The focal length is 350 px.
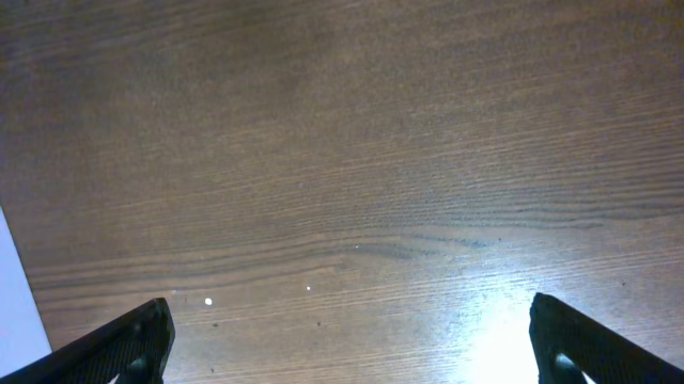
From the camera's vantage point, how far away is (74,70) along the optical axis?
238 mm

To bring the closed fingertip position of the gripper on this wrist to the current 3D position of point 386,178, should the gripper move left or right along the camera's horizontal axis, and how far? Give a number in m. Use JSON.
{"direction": "right", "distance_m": 0.032}

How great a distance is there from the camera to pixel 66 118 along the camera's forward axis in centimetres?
24.3

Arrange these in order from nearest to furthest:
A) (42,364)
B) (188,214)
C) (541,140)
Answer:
(42,364) < (541,140) < (188,214)

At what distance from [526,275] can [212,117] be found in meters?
0.239

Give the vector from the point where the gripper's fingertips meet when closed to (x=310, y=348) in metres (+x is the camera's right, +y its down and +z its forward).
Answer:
(-0.020, 0.080, 0.156)

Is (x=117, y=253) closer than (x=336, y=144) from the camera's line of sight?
No

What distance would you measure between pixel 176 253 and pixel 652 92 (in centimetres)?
33.2

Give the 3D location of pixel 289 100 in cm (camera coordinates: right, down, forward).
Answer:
(-3.3, -6.0, 23.1)

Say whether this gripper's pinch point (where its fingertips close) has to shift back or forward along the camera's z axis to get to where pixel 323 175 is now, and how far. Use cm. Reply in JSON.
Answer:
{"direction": "forward", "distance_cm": 14.0}

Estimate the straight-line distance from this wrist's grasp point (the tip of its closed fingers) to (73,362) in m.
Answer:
0.058

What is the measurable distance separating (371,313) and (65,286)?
229 mm

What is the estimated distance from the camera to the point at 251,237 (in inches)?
9.59

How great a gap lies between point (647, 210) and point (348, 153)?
0.198m

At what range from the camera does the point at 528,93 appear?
220 millimetres

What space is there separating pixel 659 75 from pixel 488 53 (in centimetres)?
10.5

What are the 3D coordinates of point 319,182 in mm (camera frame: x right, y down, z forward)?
(-13, -5, 236)

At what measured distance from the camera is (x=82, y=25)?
234 mm

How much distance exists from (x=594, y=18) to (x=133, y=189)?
324 millimetres

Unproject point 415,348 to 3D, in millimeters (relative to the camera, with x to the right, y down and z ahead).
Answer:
(54, 112, 245)

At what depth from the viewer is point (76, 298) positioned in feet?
0.849

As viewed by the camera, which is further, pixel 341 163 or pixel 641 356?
pixel 341 163

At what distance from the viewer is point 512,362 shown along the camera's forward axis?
0.793 ft

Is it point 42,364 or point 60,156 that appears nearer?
point 42,364

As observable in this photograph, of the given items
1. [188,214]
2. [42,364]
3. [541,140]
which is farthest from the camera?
[188,214]

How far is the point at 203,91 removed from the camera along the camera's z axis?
234 millimetres

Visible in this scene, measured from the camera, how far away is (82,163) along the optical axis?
0.806 ft
